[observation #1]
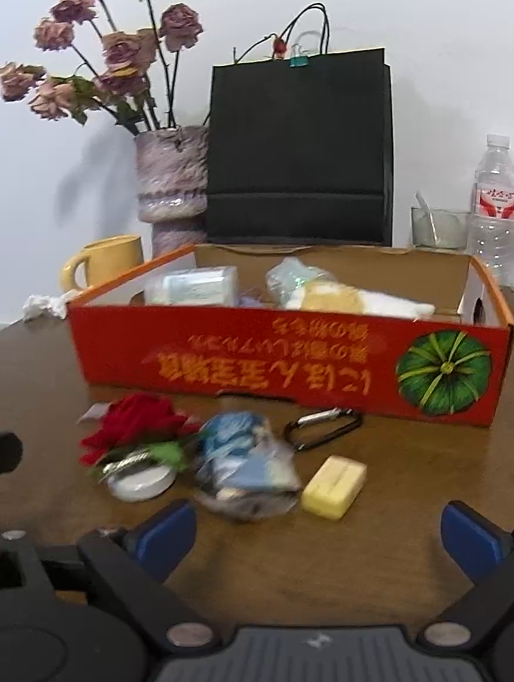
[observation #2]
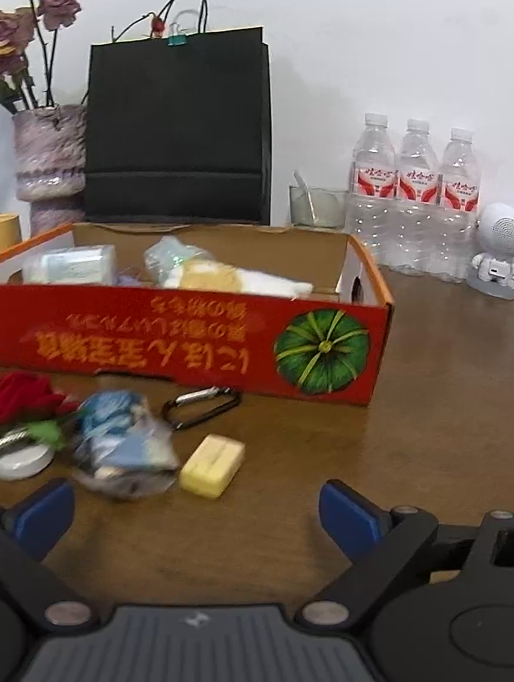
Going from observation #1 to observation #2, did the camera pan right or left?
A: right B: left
A: right
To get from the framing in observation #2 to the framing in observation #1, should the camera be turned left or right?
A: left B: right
A: left
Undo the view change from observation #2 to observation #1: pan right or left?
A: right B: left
A: right
